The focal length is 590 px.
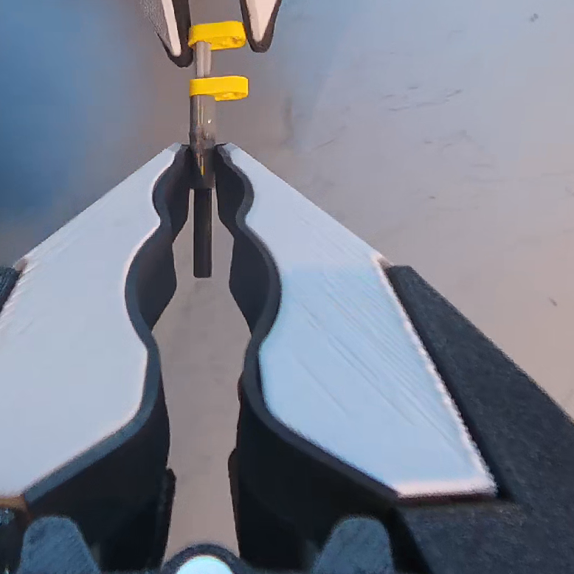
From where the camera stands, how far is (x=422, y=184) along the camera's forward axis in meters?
0.23

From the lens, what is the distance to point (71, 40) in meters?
0.23

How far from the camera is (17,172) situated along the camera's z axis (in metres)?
0.21

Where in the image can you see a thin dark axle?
[201,220]

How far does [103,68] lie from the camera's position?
0.755 feet
